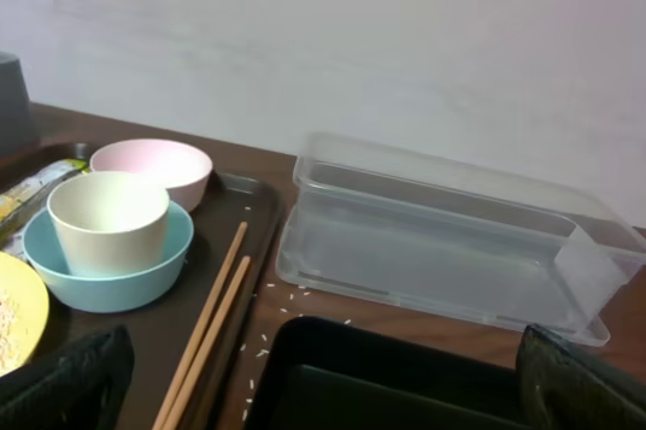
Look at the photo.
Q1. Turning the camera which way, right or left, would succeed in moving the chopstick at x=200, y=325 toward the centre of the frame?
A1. left

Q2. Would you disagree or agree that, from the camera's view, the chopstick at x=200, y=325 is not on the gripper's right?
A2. agree

